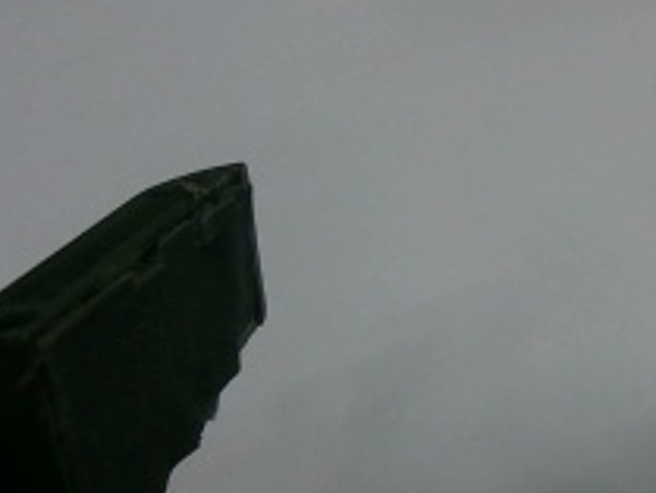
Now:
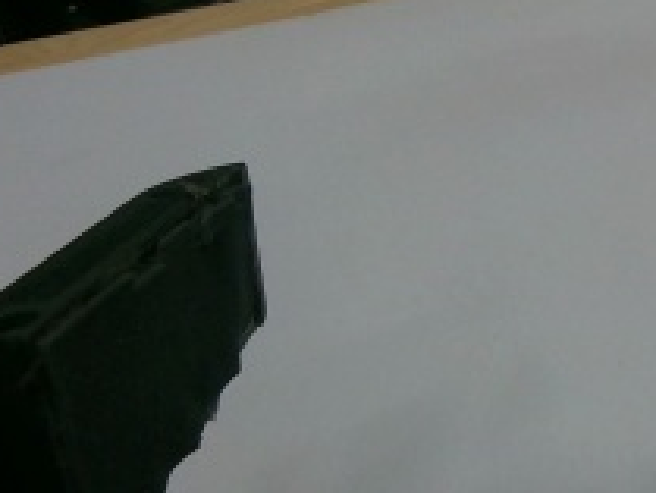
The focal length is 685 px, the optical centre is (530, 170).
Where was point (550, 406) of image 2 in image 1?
[581, 320]
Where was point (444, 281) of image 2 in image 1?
[466, 187]
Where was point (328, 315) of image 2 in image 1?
[340, 221]
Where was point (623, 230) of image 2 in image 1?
out of view
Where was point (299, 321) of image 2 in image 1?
[310, 227]
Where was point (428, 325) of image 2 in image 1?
[448, 232]
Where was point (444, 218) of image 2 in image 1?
[468, 123]
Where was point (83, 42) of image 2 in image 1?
out of view
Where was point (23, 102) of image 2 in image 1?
[31, 5]
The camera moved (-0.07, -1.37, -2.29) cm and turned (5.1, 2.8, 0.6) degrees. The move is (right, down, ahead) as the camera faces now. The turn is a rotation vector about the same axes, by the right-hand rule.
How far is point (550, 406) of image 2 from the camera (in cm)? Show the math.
In image 1: (581, 320)
Lens distortion: small
Corrected for the turn = (581, 320) rotated by (-5.1, -2.8, -0.6) degrees = (550, 384)
Parallax in y = 384 - 406 = -22 px
Pixels from centre = 384 - 170 = 214 px
Depth = (focal length * move down - pixels from centre * move ahead) / parallax = (685 * (-1.37) - 214 * (-2.29)) / (-22) = (-938.45 - (-490.06)) / (-22) = -448.39 / (-22) = 20.4 cm
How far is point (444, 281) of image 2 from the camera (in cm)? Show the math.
In image 1: (466, 187)
Lens distortion: small
Corrected for the turn = (466, 187) rotated by (-5.1, -2.8, -0.6) degrees = (432, 249)
Parallax in y = 249 - 281 = -32 px
Pixels from centre = 249 - 170 = 79 px
Depth = (focal length * move down - pixels from centre * move ahead) / parallax = (685 * (-1.37) - 79 * (-2.29)) / (-32) = (-938.45 - (-180.91)) / (-32) = -757.54 / (-32) = 23.7 cm
